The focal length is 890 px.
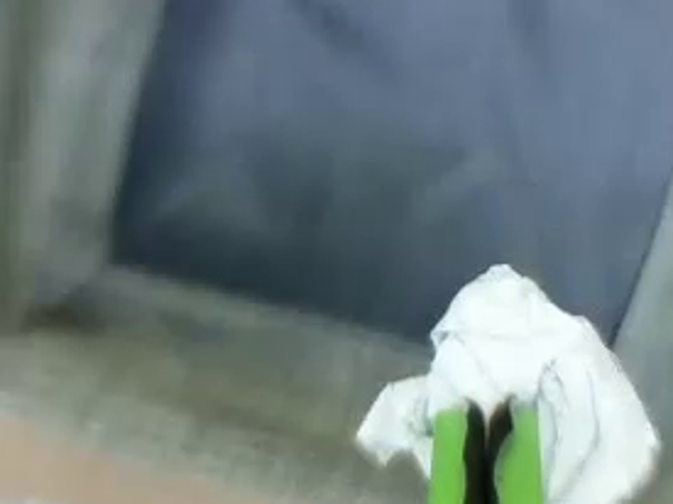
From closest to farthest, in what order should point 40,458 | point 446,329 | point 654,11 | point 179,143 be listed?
1. point 446,329
2. point 654,11
3. point 179,143
4. point 40,458

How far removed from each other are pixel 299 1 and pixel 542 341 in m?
0.204

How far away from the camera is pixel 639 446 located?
0.514 feet

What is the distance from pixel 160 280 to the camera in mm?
347

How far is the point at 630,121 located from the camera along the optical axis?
1.044ft

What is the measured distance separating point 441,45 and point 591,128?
6.4 centimetres

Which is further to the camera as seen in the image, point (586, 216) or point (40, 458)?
point (40, 458)

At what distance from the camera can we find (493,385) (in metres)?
0.149

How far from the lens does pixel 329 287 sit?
13.50 inches

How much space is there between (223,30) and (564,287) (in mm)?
162

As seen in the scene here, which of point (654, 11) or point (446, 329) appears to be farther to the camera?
point (654, 11)

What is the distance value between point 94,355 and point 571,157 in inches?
7.63

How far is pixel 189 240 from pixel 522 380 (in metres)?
0.215

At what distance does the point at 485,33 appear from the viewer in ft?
1.035

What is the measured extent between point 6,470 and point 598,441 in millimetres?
310

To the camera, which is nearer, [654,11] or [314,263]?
[654,11]

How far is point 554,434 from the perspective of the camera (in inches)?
5.93

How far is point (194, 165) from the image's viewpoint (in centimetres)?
33.6

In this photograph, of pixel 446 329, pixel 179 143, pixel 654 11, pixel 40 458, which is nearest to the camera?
pixel 446 329

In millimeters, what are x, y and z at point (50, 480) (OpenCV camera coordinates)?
(-131, 102, 380)

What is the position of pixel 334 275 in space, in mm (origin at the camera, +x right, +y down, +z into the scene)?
(-1, 9, 341)

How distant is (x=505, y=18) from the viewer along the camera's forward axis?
0.314 meters

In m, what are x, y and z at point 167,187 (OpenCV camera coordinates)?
(-0.065, -0.025, 0.338)
